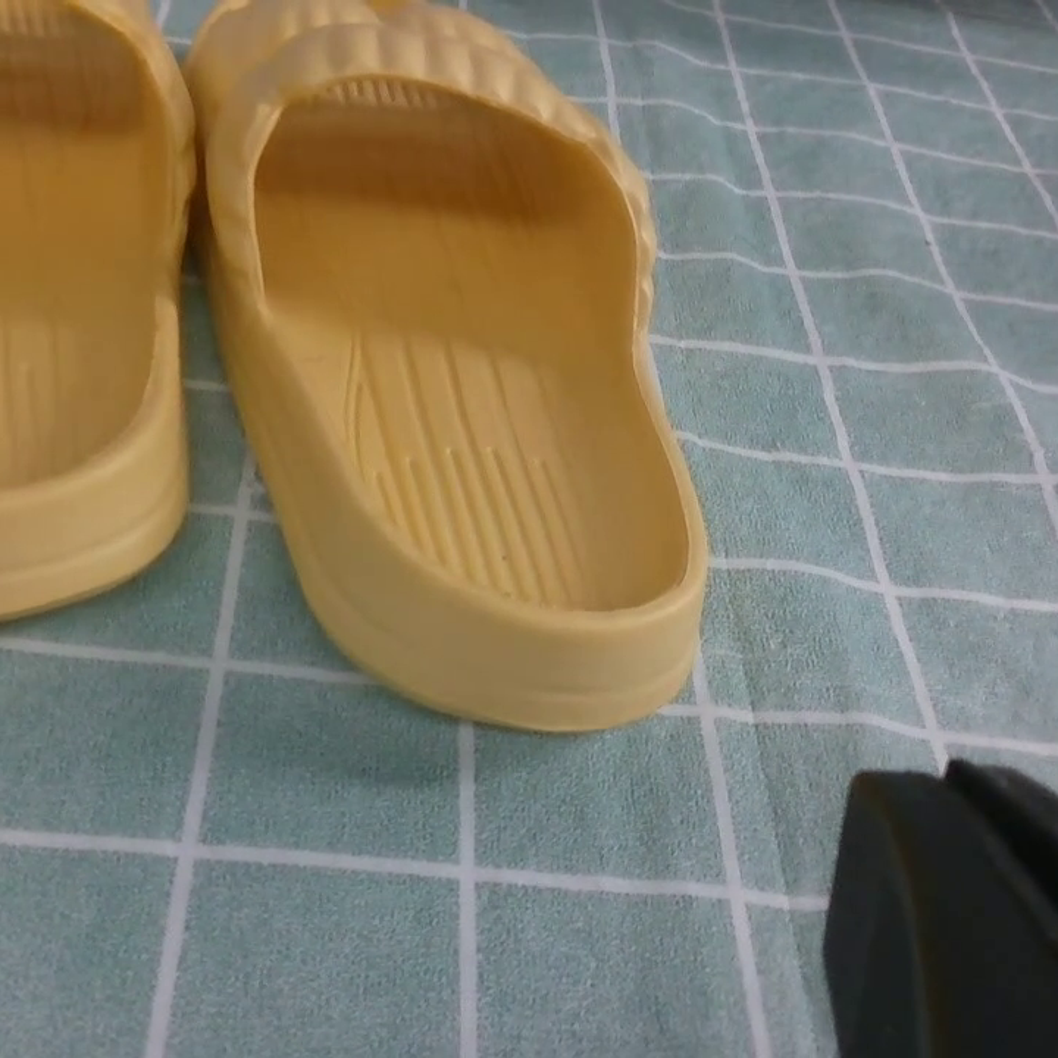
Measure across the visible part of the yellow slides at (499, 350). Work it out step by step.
Actual size ≈ 9.3 cm
Edge pixels: (234, 396), (649, 325)
Apparent size = √((649 - 234)² + (396 - 325)²) = 421 px
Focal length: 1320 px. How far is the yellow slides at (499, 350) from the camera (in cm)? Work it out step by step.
Depth = focal length · actual size / apparent size = 1320 · 9.3 / 421 = 29.2 cm
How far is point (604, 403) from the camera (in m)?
0.289
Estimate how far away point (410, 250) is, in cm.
32.6
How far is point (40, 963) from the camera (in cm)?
20.2
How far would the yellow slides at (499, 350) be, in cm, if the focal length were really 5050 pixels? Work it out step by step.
Depth = focal length · actual size / apparent size = 5050 · 9.3 / 421 = 111.6 cm
